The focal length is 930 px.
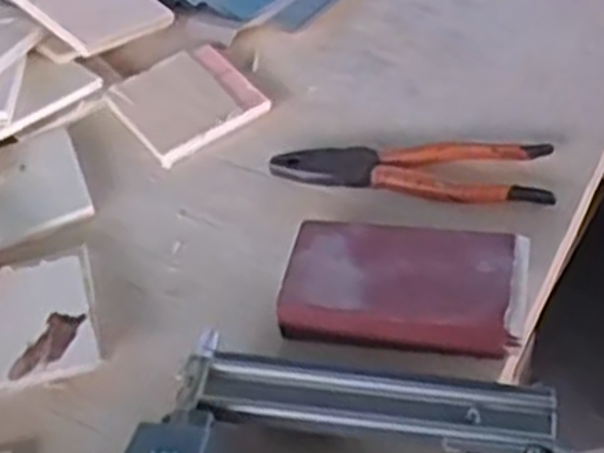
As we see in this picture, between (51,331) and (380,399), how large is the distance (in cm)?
20.2

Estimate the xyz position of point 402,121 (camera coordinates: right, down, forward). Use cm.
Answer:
(7.6, -8.0, 70.1)

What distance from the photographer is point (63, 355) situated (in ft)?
1.890

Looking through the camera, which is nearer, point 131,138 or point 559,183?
point 559,183

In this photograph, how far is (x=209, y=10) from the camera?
80.5 centimetres

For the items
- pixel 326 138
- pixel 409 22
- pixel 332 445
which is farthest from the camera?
pixel 409 22

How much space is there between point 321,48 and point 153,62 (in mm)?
138

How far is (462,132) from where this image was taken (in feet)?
2.256

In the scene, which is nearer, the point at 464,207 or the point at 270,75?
the point at 464,207

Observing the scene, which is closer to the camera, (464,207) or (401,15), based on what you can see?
(464,207)

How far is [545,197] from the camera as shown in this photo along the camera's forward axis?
0.624 m

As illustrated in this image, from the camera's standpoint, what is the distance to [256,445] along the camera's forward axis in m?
0.520

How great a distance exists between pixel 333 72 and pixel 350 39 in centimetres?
3.8

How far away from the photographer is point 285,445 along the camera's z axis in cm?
52.2

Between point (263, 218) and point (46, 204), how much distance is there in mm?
153

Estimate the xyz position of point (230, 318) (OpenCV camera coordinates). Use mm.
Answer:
(-44, 58, 604)

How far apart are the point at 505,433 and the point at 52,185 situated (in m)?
0.374

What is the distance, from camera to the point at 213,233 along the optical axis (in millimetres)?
653

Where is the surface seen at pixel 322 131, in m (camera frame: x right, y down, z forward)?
(0.016, -0.072, 0.703)

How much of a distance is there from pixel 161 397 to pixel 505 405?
0.204 metres

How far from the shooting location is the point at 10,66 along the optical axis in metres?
0.744

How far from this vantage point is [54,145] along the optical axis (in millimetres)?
725

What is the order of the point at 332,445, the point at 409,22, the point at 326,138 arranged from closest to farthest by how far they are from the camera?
the point at 332,445 < the point at 326,138 < the point at 409,22
